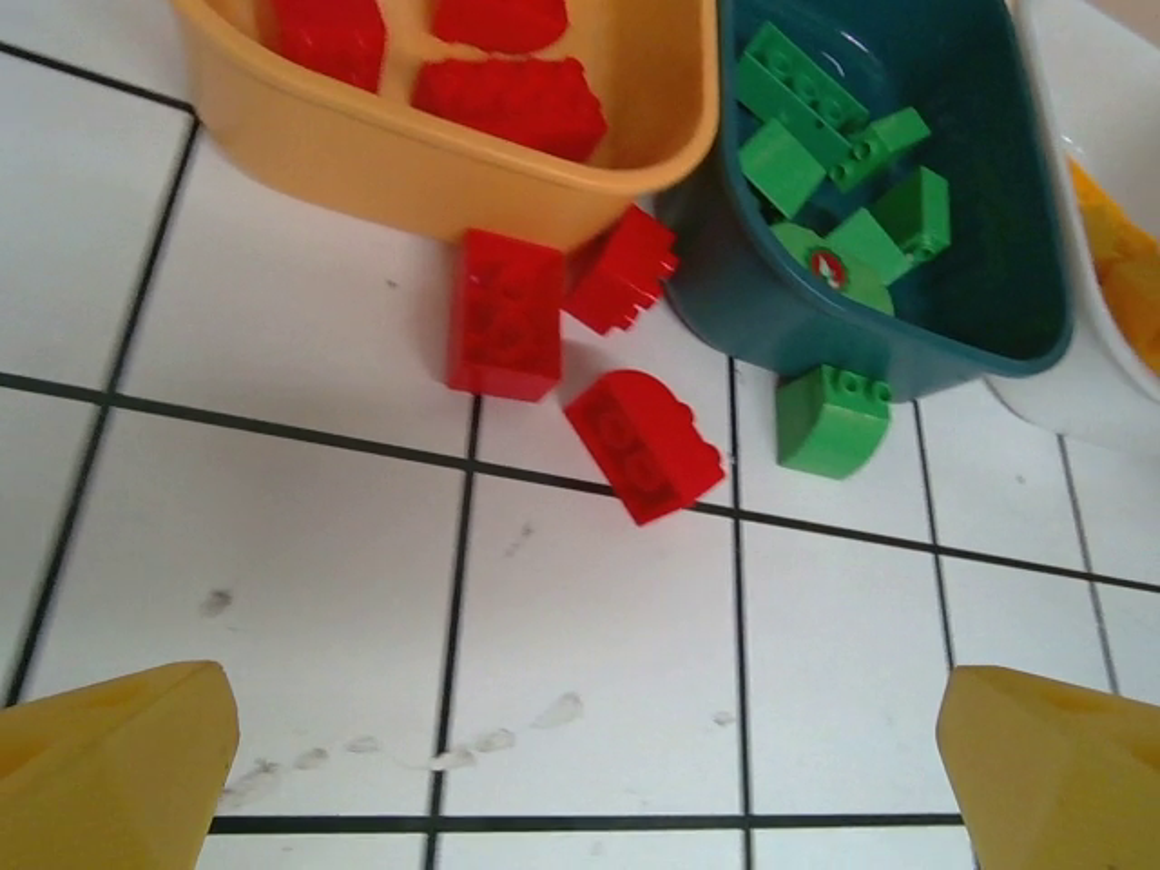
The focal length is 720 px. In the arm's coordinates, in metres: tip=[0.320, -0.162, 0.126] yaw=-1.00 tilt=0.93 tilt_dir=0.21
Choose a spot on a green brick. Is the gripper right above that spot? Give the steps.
Green brick: at (829, 419)
Going straight down, the gripper lands at: (395, 715)
Offset right in the image ≈ 0.137 m
Offset up in the image ≈ 0.100 m
Image right, in the arm's axes = (cos(yaw), sin(yaw)) = (cos(-1.00), sin(-1.00)) = (0.540, -0.841)
Image up, in the arm's axes = (-sin(yaw), cos(yaw)) = (0.841, 0.540)
Move = offset right · image right + offset up · image up = 0.137 · (0.540, -0.841) + 0.100 · (0.841, 0.540) = (0.158, -0.061) m
Goal = tip + move = (0.320, -0.162) + (0.158, -0.061) = (0.478, -0.223) m
Distance to move = √(0.158² + (-0.061)²) = 0.169 m
Lined up (within 0.02 m)? 0.169 ≥ 0.02, so no
